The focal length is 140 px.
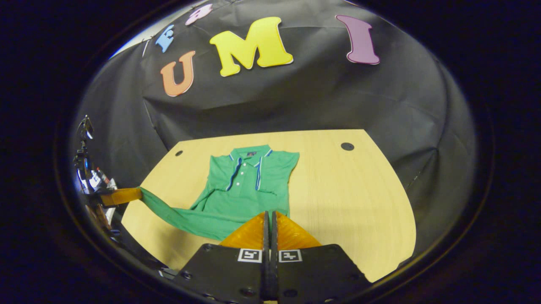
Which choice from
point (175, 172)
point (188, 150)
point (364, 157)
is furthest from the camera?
point (188, 150)

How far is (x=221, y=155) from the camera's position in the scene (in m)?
0.54

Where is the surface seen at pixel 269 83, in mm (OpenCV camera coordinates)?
(5, -375, 479)

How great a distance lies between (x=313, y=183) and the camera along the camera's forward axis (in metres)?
0.35

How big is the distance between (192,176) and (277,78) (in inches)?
21.31

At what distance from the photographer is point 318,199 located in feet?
1.01

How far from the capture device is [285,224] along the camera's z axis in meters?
0.11

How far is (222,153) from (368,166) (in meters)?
0.54

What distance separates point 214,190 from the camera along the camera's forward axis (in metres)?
0.38

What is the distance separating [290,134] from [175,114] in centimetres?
67.9

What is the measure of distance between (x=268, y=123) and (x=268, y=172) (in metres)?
0.32

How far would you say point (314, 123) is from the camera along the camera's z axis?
1.908ft

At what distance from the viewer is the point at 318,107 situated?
1.714 feet

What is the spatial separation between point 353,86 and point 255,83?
1.338 ft

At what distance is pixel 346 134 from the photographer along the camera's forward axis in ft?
1.70

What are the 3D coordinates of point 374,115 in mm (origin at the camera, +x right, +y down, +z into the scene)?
(483, -258, 463)

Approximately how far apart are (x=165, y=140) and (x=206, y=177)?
0.73 meters

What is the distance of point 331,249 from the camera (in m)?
0.06

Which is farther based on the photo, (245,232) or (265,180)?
(265,180)

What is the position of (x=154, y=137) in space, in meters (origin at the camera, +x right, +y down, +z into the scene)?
(-0.809, -0.222, 0.716)

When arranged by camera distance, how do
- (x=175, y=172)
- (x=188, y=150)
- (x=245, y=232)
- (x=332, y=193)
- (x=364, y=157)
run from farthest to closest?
(x=188, y=150), (x=175, y=172), (x=364, y=157), (x=332, y=193), (x=245, y=232)

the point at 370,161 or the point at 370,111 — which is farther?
the point at 370,111

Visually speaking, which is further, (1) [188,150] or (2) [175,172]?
(1) [188,150]
